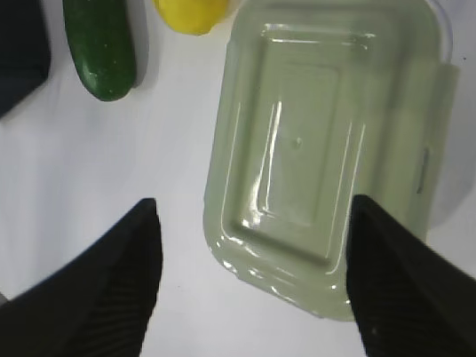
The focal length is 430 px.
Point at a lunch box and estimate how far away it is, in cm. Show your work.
Position in the image: (324, 146)
Edge pixels: (216, 123), (440, 165)
Span in pixels = √((440 - 216)² + (165 - 123)²) = 228 px
Actual span ≈ 10.9 cm
Distance from the camera = focal length · actual span / span in pixels = 430 · 10.9 / 228 = 20.6 cm
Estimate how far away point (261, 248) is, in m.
0.21
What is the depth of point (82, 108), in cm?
38.5
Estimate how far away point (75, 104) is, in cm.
39.0
